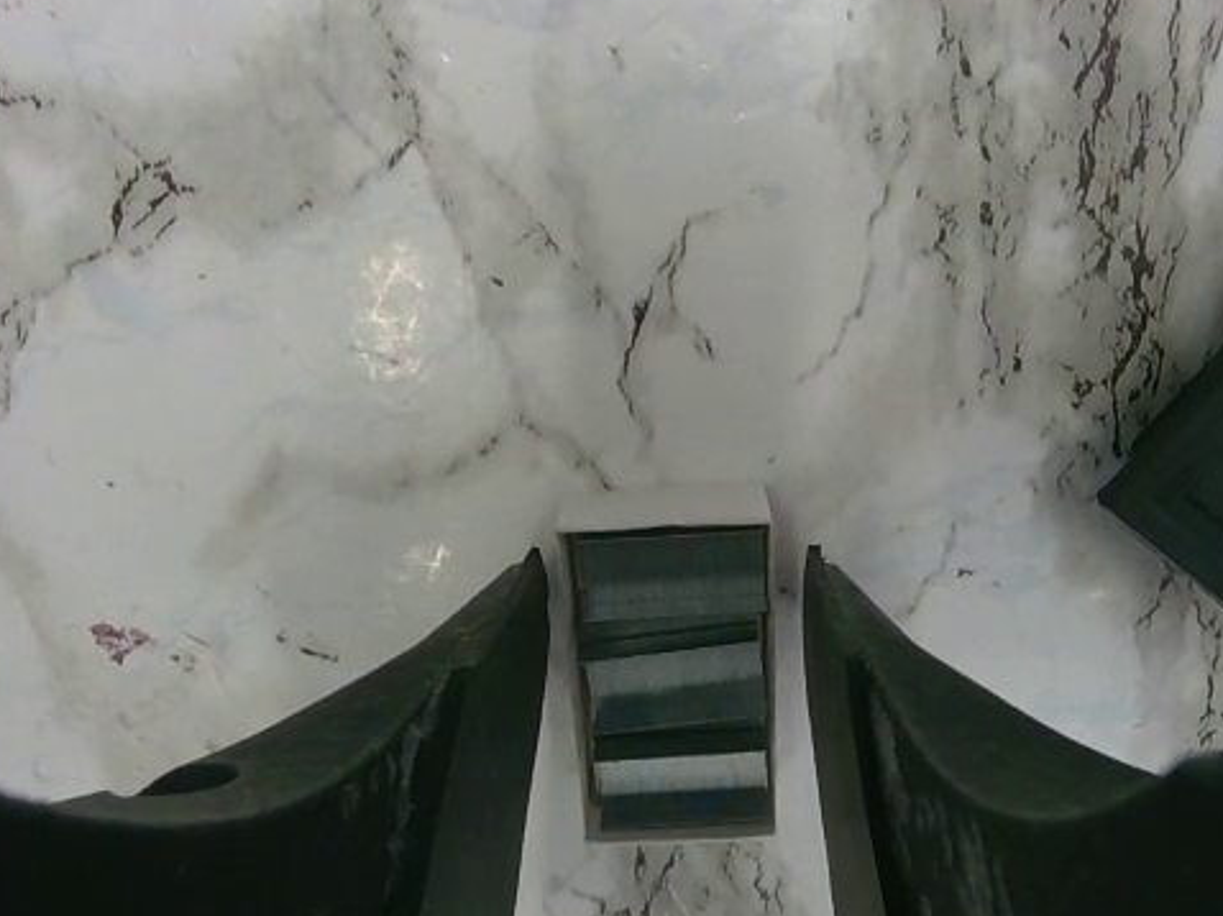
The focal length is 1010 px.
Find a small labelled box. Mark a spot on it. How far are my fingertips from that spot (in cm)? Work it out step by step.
Where the fingertips would meet: at (671, 588), depth ≈ 14.9 cm
Small labelled box: at (663, 564), depth ≈ 13.9 cm
Ahead = object depth − fingertip depth = 13.9 − 14.9 = -1.0 cm
Right of the fingertips ≈ -0.1 cm
Down from the fingertips ≈ -0.5 cm
Distance = √(ahead² + right² + down²) = √((-1.0)² + (-0.1)² + (-0.5)²) = 1.1 cm
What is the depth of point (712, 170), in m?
0.135
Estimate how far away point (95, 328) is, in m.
0.141
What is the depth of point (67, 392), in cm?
14.3
